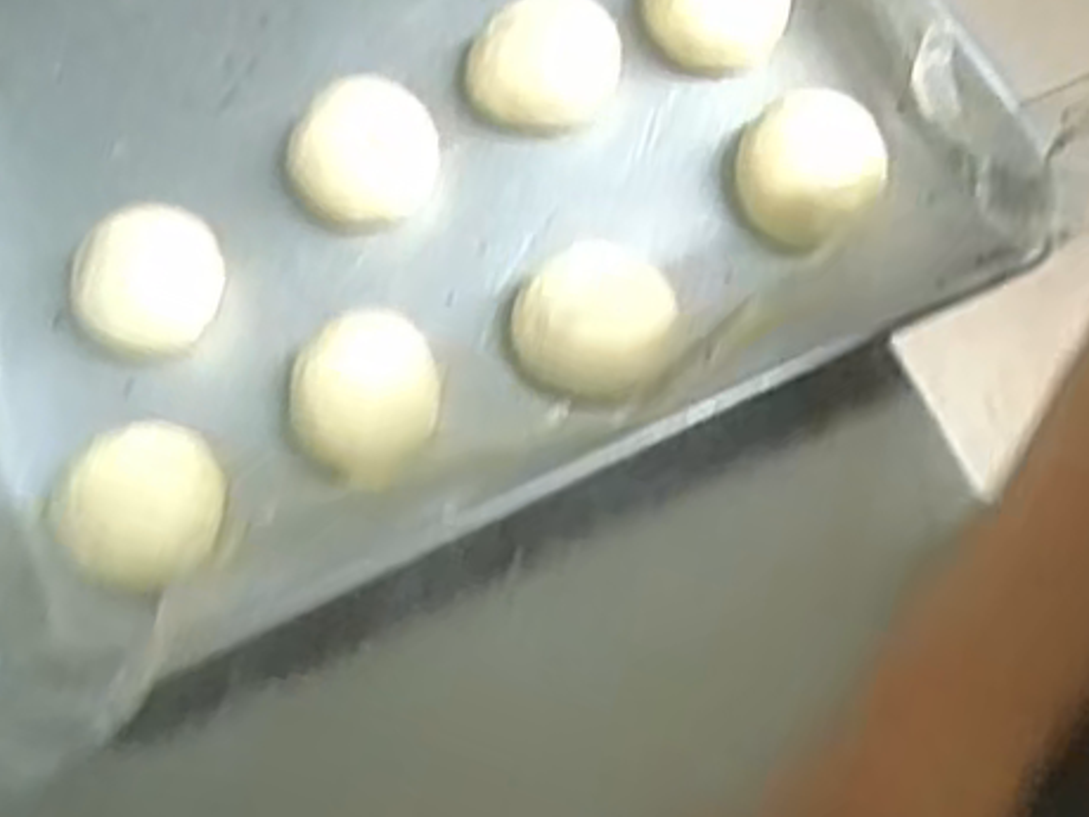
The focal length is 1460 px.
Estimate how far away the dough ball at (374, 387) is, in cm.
52.2
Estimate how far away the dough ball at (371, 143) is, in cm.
56.7
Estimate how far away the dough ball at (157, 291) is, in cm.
55.0
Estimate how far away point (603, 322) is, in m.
0.510
